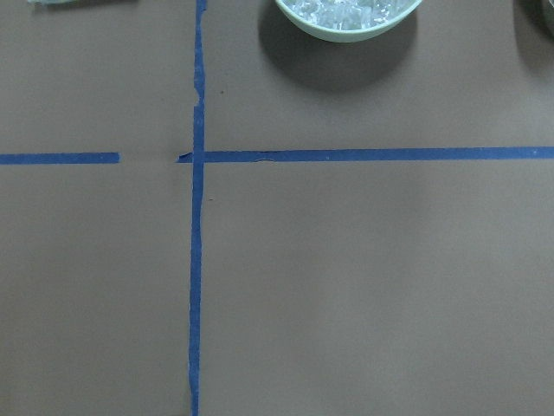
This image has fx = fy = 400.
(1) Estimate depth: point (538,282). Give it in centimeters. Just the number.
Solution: 32.5
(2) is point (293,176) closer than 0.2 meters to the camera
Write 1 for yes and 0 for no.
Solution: 0
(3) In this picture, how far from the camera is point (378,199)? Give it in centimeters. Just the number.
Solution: 33.8
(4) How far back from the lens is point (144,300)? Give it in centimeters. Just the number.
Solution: 35.0
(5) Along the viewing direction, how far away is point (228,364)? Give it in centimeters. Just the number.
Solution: 34.2
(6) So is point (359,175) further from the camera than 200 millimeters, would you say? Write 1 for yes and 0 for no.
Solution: 1
